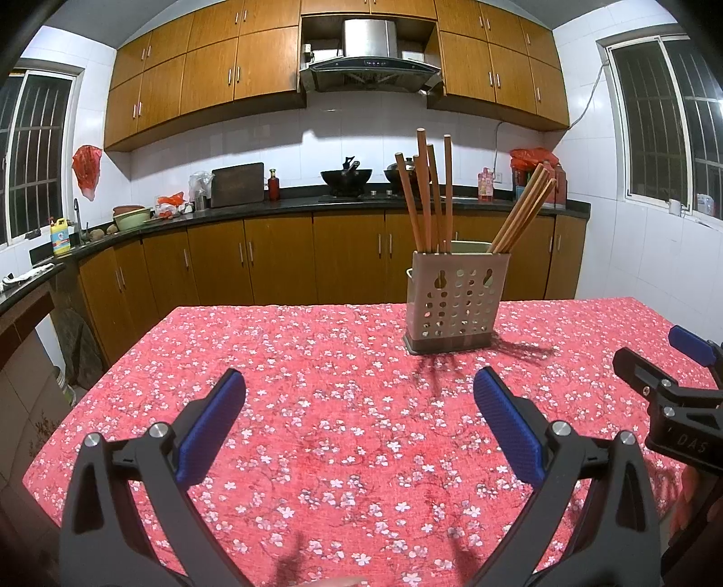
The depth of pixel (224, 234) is 1.39 m.
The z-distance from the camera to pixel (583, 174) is 1.44 m.
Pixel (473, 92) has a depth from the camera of 1.35 m.
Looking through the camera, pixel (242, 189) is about 1.78 m away.
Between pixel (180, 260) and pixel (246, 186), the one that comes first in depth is pixel (180, 260).
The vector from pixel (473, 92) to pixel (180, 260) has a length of 2.13 m.
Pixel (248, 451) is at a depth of 0.22 m.
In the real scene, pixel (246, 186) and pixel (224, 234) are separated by 0.59 m, point to point.
